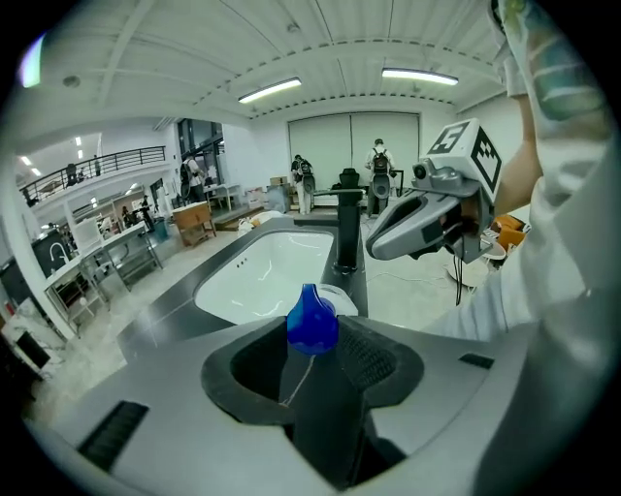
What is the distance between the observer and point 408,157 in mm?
3210

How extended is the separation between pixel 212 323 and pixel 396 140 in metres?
4.857

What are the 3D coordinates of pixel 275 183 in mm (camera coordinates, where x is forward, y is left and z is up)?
(4055, 1051, 1861)

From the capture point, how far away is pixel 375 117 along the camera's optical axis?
3.000 m

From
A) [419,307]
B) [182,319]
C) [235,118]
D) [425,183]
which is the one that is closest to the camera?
[425,183]

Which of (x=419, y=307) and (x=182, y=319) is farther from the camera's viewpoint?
(x=419, y=307)

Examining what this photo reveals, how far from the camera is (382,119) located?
2967 millimetres

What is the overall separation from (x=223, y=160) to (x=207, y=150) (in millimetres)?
937

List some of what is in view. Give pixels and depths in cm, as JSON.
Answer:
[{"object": "blue cap", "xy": [312, 319], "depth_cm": 9.4}]

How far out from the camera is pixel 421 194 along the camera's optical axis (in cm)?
14.8

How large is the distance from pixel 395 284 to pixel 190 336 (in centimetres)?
162.6

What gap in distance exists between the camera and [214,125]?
12.074 ft

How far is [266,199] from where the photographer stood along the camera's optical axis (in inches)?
166.57

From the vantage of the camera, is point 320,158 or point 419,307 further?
point 320,158

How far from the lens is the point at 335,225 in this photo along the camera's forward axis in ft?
1.041

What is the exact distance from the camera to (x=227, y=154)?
4.108 meters

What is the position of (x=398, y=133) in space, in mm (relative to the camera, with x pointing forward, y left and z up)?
(3012, -2350, 3062)

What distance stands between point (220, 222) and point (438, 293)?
13.377 feet
